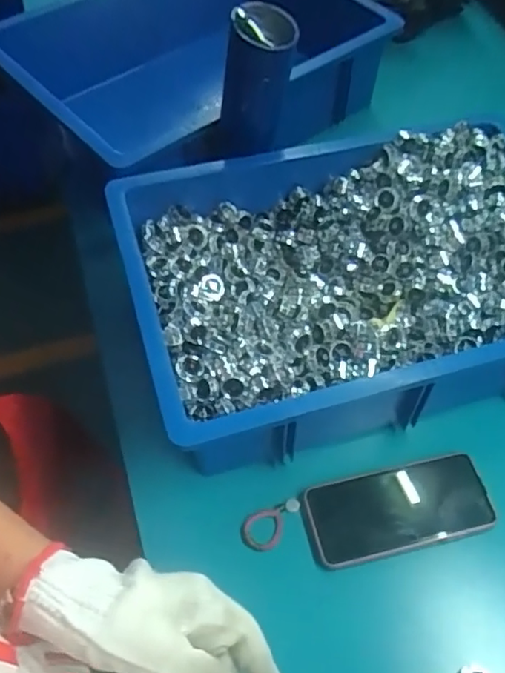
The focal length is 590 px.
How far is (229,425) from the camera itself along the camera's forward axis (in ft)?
1.526

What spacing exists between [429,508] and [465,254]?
10.76 inches

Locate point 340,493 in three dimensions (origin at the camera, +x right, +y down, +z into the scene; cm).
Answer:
(8.4, 15.0, 54.2)

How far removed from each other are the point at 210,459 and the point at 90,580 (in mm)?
246

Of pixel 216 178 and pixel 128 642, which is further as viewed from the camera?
pixel 216 178

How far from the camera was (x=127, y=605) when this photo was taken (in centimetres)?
30.7

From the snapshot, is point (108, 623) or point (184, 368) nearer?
point (108, 623)

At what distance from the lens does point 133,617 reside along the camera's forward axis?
303mm

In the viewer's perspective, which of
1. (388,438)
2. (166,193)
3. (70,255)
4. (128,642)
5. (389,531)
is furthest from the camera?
(70,255)

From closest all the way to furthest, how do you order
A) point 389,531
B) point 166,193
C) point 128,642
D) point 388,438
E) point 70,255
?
point 128,642 → point 389,531 → point 388,438 → point 166,193 → point 70,255

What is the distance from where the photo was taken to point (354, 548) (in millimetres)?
501

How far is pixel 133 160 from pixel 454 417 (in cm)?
43.6

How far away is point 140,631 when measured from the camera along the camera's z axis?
0.300 m

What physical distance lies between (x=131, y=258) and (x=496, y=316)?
0.355 m

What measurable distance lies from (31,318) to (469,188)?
1612 mm

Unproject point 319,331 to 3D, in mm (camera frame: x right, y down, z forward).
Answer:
(64, -2, 556)

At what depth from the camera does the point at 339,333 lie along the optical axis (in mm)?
566

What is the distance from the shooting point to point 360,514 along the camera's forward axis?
0.528m

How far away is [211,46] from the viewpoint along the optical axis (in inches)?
40.43

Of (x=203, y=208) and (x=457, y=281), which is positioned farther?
(x=203, y=208)

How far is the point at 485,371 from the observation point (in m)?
0.615

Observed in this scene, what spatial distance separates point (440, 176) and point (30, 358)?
1.198 m

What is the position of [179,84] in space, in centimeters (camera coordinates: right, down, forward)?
(-11.4, -39.4, 101.7)
